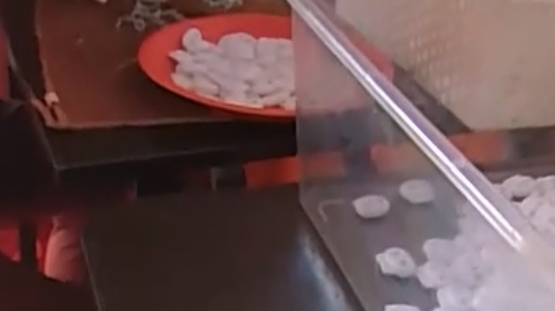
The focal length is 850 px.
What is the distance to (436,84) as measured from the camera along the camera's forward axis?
0.69 m

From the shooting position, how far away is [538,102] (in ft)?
2.15

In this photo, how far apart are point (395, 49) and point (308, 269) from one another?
0.29 meters

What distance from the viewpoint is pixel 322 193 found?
55.1 cm

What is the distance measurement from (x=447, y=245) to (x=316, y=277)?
0.08m

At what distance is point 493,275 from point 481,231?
0.138 ft

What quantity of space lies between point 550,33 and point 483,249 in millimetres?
205

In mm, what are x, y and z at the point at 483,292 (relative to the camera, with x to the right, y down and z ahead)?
(110, 73, 461)

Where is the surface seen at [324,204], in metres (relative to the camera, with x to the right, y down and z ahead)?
(0.030, 0.031, 0.542)

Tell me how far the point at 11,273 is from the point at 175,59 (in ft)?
1.01

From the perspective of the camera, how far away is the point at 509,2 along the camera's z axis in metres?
0.61

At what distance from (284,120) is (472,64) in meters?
0.16

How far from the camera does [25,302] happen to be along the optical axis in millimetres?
825

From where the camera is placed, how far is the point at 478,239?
503 mm

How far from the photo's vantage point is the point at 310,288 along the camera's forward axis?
48.1 centimetres

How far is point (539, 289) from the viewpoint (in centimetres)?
45.2

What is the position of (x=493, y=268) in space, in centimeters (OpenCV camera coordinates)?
(12.0, 6.2, 47.8)

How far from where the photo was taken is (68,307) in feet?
2.72
